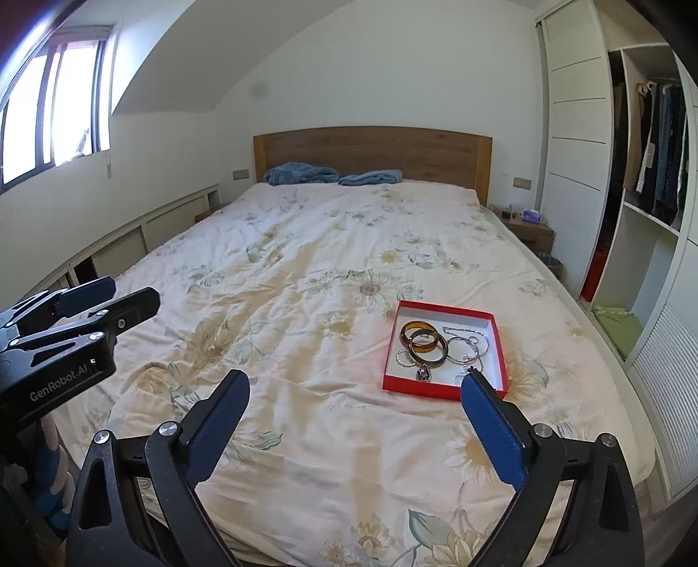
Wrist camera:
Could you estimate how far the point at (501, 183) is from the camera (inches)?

From the lens, the point at (501, 183) is about 70.3 in away.

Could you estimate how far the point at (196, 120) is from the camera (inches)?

From the lens, the point at (196, 120) is about 62.3 in away.

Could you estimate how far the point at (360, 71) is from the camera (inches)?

From the lens, the point at (360, 71) is about 58.8 in away.

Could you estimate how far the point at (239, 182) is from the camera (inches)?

From the lens, the point at (239, 182) is about 82.6 in away.

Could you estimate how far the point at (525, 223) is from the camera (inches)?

From the lens, the point at (525, 223) is about 63.6 in away.

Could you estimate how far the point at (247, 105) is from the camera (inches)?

From the lens, the point at (247, 105) is about 66.7 in away.

